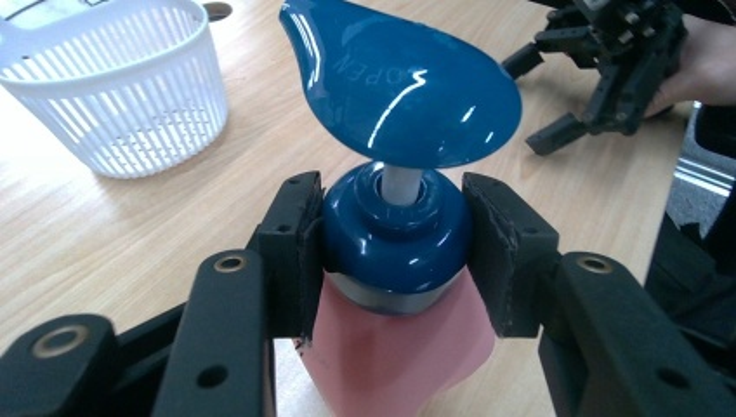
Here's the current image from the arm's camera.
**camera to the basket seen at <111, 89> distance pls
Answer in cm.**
23.5

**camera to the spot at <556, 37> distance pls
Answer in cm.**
32.4

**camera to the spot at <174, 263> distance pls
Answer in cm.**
25.9

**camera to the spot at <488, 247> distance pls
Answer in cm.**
9.1

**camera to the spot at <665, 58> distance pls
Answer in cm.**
26.5

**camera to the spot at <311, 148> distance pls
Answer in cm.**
32.4

